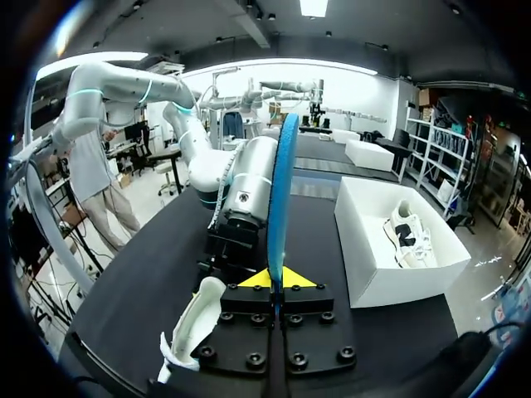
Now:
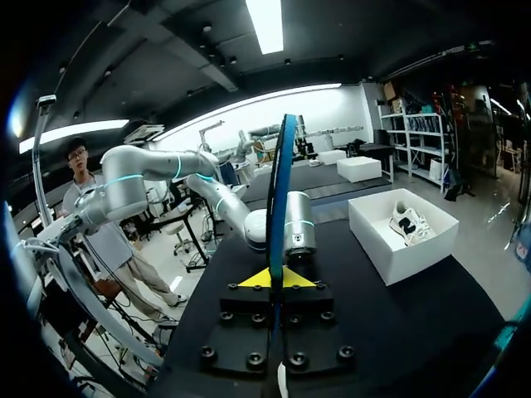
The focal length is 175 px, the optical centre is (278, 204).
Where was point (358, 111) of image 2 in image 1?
[386, 104]
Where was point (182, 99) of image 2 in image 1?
[210, 45]
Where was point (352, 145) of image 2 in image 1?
[369, 134]
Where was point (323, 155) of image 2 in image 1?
[335, 132]
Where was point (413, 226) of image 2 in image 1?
[413, 239]
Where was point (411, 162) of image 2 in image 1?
[423, 174]
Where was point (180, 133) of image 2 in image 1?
[200, 76]
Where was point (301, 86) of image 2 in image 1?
[336, 61]
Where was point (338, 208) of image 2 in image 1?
[330, 186]
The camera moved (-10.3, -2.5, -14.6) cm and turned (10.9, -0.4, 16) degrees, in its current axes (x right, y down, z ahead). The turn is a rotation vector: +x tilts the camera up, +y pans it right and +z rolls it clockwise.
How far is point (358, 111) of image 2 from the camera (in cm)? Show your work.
Match in image 1: (386, 104)
Lens distortion: too large to triangulate
Depth by eye ≈ 389.5 cm
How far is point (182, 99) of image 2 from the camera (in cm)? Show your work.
Match in image 1: (210, 45)
Lens distortion: too large to triangulate
Depth by eye ≈ 396.1 cm
